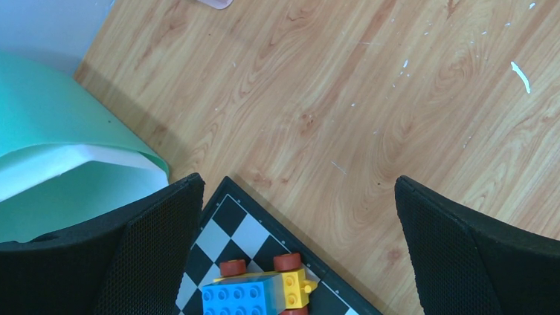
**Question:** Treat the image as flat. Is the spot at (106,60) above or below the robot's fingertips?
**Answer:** The spot at (106,60) appears above the robot's fingertips in the image.

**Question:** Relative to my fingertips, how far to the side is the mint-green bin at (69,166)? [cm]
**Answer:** Probably 20.4 centimetres left.

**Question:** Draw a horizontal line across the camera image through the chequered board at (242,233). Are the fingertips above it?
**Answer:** Yes.

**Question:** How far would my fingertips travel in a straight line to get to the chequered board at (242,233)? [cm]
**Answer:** Around 23.5 centimetres to the chequered board at (242,233).

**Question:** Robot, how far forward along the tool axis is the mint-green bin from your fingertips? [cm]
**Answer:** 7.7 centimetres more.

